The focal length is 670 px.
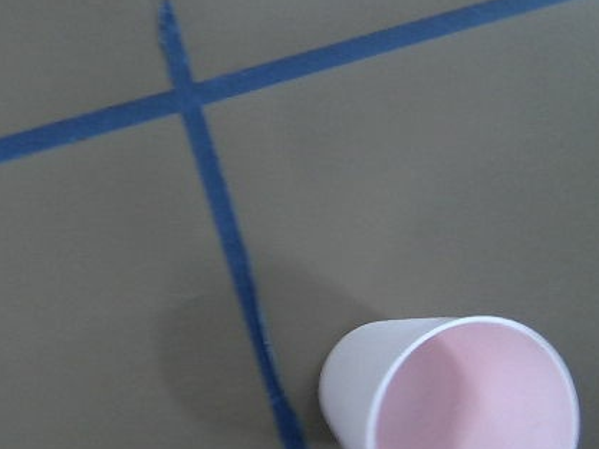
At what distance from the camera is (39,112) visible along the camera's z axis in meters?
0.269

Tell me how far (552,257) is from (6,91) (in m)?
0.258

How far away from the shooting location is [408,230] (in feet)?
1.022

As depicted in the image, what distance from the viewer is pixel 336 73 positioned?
0.306 m

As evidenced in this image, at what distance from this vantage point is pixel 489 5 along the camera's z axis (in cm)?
32.8

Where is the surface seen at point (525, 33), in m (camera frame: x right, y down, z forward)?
(0.107, -0.091, 0.333)

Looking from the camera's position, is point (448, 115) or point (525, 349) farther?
point (448, 115)

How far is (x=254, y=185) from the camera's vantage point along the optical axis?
0.293 metres

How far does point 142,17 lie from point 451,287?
0.599ft

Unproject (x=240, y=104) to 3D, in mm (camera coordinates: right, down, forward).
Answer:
(-26, -52, 293)

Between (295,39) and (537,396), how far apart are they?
0.178 m

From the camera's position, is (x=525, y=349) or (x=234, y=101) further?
(x=234, y=101)

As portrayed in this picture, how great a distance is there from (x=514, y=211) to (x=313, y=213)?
0.327 ft

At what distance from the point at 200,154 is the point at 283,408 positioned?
117 mm

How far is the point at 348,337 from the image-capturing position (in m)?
0.288

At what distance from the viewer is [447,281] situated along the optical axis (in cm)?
31.6

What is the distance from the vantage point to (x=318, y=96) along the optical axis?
0.303 m

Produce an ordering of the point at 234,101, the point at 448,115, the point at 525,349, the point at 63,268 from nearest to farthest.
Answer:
the point at 525,349 < the point at 63,268 < the point at 234,101 < the point at 448,115

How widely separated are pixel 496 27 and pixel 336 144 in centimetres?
9.8

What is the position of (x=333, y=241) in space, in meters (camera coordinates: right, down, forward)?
(0.015, 0.008, 0.302)

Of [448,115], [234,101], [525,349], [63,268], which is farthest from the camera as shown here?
[448,115]

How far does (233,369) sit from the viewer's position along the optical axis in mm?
286

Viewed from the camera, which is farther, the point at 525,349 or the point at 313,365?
the point at 313,365
